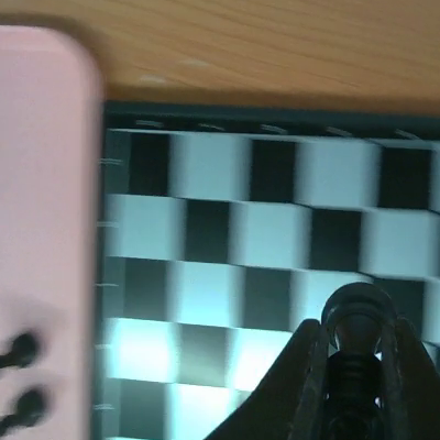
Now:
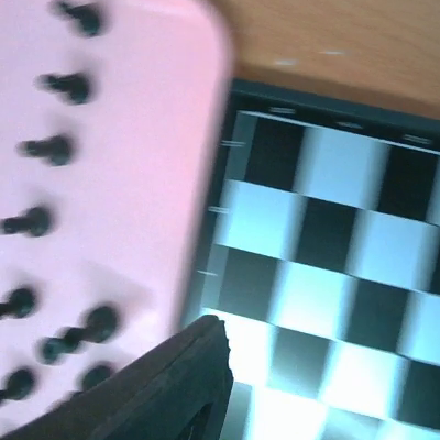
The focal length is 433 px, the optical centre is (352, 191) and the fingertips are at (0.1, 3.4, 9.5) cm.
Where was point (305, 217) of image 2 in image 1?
[187, 218]
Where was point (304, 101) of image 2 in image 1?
[167, 111]
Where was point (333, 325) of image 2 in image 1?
[228, 313]
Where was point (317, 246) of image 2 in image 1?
[201, 243]
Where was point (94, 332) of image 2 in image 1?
[16, 358]
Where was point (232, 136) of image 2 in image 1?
[105, 154]
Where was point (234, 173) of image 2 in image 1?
[116, 187]
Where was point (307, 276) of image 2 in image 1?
[198, 272]
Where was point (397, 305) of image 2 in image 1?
[283, 285]
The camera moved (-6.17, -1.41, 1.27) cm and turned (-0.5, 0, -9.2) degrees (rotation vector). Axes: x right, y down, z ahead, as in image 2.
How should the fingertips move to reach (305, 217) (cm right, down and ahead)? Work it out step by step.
Same point in image 1: (187, 218)
Lens distortion: small
Without the rotation = (187, 218) rotated by (0.5, 0, 9.2) degrees = (185, 188)
Disparity in x = 185 − 305 = -120 px
Pixels from centre = 185 − 352 = -167 px
Depth = (focal length × move right − pixels from centre × move ahead) ÷ disparity = (433 × (-6.17) − (-167) × 1.27) ÷ (-120) = (-2671.61 − (-212.09)) ÷ (-120) = -2459.52 ÷ (-120) = 20.5 cm
Right of the camera = (x − centre x) × depth ÷ focal length = (305 − 352) × 20.5 ÷ 433 = -2.2 cm
Down from the camera = (y − centre y) × depth ÷ focal length = (217 − 191) × 20.5 ÷ 433 = 1.2 cm
Offset = (right, down, depth) − fingertips = (-2.2, 1.2, 20.5) − (0.1, 3.4, 9.5) = (-2.3, -2.2, 11.0) cm
Between the fingers? no
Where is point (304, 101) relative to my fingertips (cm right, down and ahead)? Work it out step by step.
Same point in image 1: (167, 111)
Lens distortion: small
Without the rotation = (167, 111) rotated by (0.5, 0, 9.2) degrees = (182, 78)
Disparity in x = 182 − 304 = -122 px
Pixels from centre = 182 − 352 = -170 px
Depth = (focal length × move right − pixels from centre × move ahead) ÷ disparity = (433 × (-6.17) − (-170) × 1.27) ÷ (-122) = (-2671.61 − (-215.9)) ÷ (-122) = -2455.71 ÷ (-122) = 20.1 cm
Right of the camera = (x − centre x) × depth ÷ focal length = (304 − 352) × 20.1 ÷ 433 = -2.2 cm
Down from the camera = (y − centre y) × depth ÷ focal length = (101 − 191) × 20.1 ÷ 433 = -4.2 cm
Offset = (right, down, depth) − fingertips = (-2.2, -4.2, 20.1) − (0.1, 3.4, 9.5) = (-2.3, -7.6, 10.6) cm
Between the fingers? no
